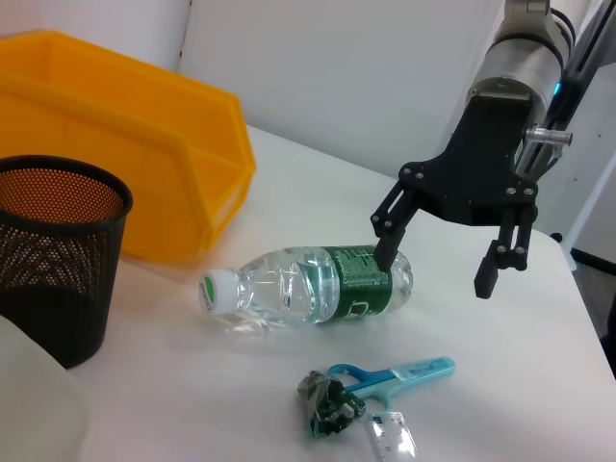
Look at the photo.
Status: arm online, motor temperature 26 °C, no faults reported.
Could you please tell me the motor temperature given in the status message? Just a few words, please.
26 °C
What depth would a depth sensor at the camera report for the bottle seen at column 308, row 285? Use a full sentence.
The z-distance from the camera to the bottle seen at column 308, row 285 is 43.2 cm.
Tell me how far it is between pixel column 99, row 411 and pixel column 234, row 100. Use a full sentence.
From pixel column 99, row 411 to pixel column 234, row 100 it is 29.9 cm.
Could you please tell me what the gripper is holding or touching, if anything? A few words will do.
Nothing; it appears empty.
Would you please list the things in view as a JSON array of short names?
["robot gripper", "plastic bottle", "scissors", "crumpled wrapper", "small clear plastic item", "black mesh bin", "yellow-orange bin", "white table"]
Q: distance between pixel column 546, row 324 and pixel column 164, row 243? Use a full sentence.
Pixel column 546, row 324 and pixel column 164, row 243 are 38.2 cm apart.
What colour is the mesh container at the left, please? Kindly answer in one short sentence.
The mesh container is black.
how far pixel column 315, row 301 from the bottle seen at column 308, row 285
Use a full sentence.
Measured in 3D, the distance from pixel column 315, row 301 to the bottle seen at column 308, row 285 is 1.3 cm.
